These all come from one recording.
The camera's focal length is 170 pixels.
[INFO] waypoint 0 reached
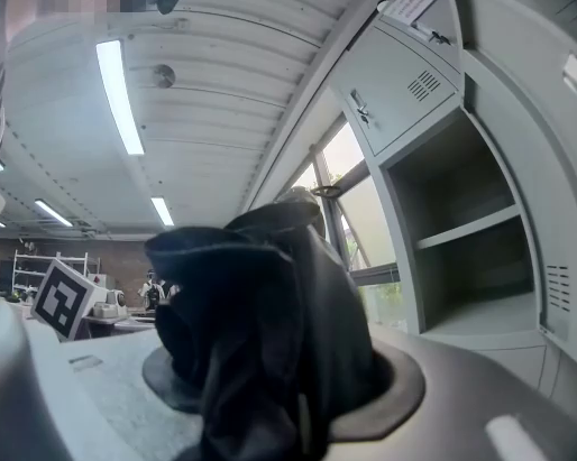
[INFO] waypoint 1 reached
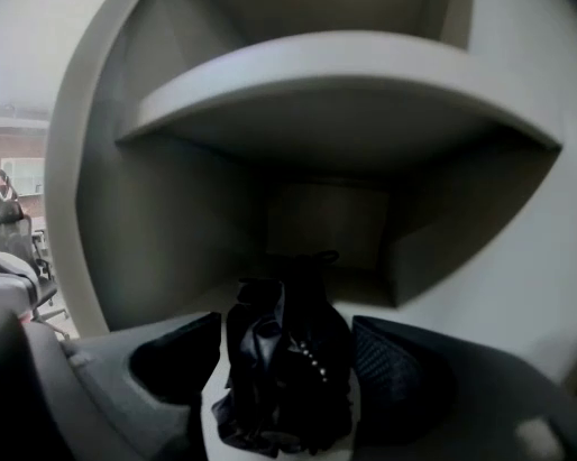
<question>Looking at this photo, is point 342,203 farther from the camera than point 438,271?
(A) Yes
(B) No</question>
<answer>A</answer>
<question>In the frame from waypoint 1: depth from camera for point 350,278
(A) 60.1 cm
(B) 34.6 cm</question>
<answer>B</answer>
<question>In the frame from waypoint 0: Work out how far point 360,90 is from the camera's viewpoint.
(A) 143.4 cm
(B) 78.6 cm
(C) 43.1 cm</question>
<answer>C</answer>
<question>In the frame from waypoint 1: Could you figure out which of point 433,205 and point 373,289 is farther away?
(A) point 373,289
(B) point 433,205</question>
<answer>A</answer>
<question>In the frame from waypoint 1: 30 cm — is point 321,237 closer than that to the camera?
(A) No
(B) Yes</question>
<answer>A</answer>
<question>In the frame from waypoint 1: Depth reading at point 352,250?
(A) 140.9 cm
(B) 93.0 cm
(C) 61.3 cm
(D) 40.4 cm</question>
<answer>D</answer>
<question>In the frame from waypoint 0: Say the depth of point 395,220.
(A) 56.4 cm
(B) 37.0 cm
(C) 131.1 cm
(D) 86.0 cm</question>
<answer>B</answer>
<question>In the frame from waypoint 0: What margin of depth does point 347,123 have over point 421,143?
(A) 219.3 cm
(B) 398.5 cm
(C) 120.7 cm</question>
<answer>C</answer>
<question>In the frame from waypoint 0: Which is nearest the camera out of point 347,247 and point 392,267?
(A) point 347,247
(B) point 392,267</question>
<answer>B</answer>
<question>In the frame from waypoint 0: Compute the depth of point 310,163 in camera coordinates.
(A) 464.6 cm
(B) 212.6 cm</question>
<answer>B</answer>
